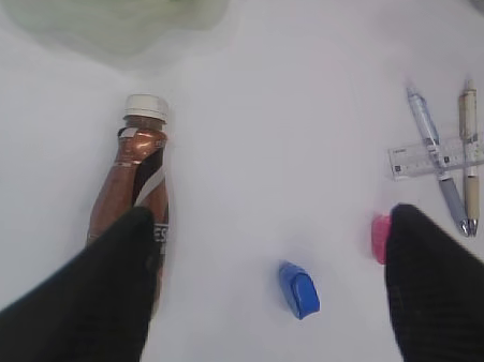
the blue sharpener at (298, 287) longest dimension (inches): 2
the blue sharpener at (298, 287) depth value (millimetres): 410
